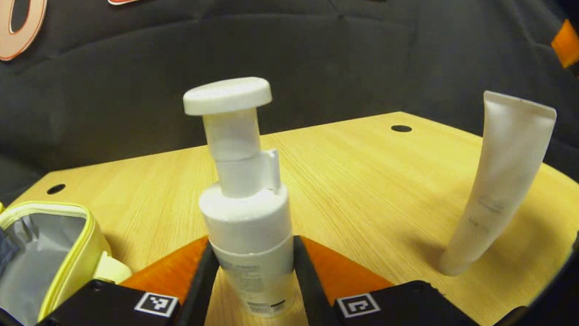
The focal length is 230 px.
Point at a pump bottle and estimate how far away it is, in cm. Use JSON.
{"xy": [246, 205], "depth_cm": 9.8}
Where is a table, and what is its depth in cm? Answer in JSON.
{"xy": [358, 183], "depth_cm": 30.9}
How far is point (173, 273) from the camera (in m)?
0.095
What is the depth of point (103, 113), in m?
0.457
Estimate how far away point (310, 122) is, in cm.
57.8
